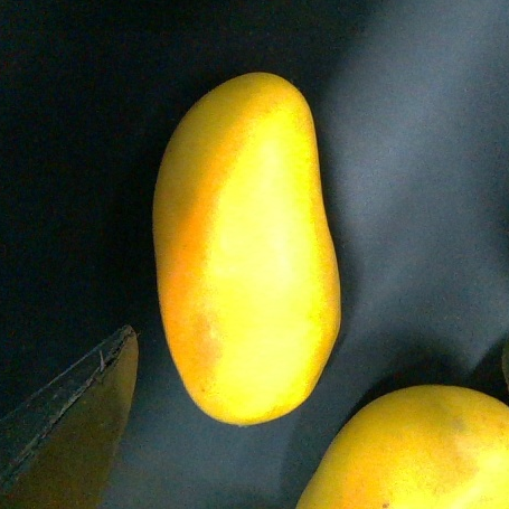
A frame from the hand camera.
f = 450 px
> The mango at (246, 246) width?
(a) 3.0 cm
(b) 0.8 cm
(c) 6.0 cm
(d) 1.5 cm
(c)
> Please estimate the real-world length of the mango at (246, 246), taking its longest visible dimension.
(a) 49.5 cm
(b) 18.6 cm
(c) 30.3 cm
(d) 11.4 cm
(d)
